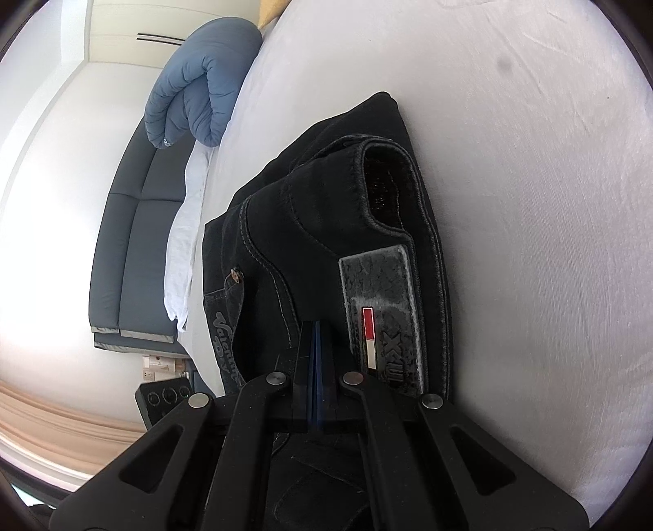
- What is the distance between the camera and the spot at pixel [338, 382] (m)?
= 0.089
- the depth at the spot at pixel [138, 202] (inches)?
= 52.1
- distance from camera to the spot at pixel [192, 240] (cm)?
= 102.1
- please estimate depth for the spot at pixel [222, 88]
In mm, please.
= 634
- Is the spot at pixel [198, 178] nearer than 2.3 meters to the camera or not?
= Yes.
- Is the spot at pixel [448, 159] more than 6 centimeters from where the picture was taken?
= Yes.
